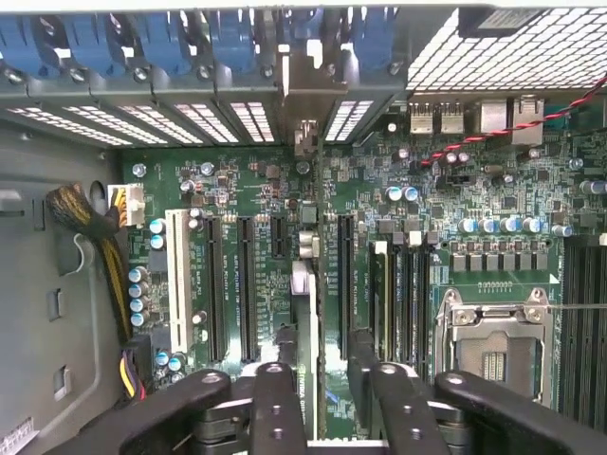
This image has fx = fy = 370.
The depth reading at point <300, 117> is 15.8 cm.
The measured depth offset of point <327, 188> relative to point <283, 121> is 6.4 cm.
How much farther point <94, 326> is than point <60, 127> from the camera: 4.1 cm.
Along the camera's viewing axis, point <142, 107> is 13.6 cm out.
